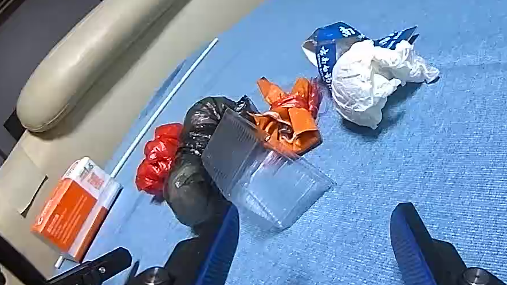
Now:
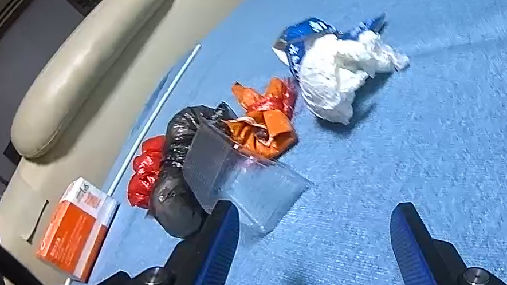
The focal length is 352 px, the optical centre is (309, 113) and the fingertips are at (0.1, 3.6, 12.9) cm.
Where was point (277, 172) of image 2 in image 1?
[299, 170]
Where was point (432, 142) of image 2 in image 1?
[460, 153]
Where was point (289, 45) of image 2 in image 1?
[319, 46]
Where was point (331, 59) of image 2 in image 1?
[368, 63]
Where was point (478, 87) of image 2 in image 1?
out of view
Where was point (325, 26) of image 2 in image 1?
[353, 31]
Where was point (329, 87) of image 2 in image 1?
[364, 90]
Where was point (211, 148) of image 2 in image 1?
[233, 139]
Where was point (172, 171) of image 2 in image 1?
[191, 158]
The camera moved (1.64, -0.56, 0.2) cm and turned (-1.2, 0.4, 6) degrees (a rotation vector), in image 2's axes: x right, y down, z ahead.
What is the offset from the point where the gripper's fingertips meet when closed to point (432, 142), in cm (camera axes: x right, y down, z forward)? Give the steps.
In image 1: (460, 153)
Lens distortion: too large to triangulate
Depth ~ 16.3 cm
Right of the camera ~ 6.0 cm
Down from the camera ~ 1.4 cm
From the fingertips = (right, down, depth) - fingertips = (6.0, 1.4, 16.3) - (0.1, 3.6, 12.9) = (5.9, -2.2, 3.4) cm
Would the fingertips close on that exact spot? no
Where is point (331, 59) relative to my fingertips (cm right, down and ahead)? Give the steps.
In image 1: (368, 63)
Lens distortion: small
Corrected for the turn = (368, 63) rotated by (1.2, -0.4, -6) degrees = (360, 50)
Shift in x = 360 - 331 = 29 px
Pixels from centre = 360 - 309 = 51 px
Depth = (focal length * move right - pixels from centre * move ahead) / shift = (352 * 1.64 - 51 * 0.2) / 29 = (577.28 - 10.2) / 29 = 567.08 / 29 = 19.6 cm
Right of the camera = (x - centre x) * depth / focal length = (331 - 309) * 19.6 / 352 = 1.2 cm
Down from the camera = (y - centre y) * depth / focal length = (59 - 113) * 19.6 / 352 = -3.0 cm
From the fingertips = (right, down, depth) - fingertips = (1.2, -3.0, 19.6) - (0.1, 3.6, 12.9) = (1.1, -6.6, 6.7) cm
Would the fingertips close on that exact spot? no
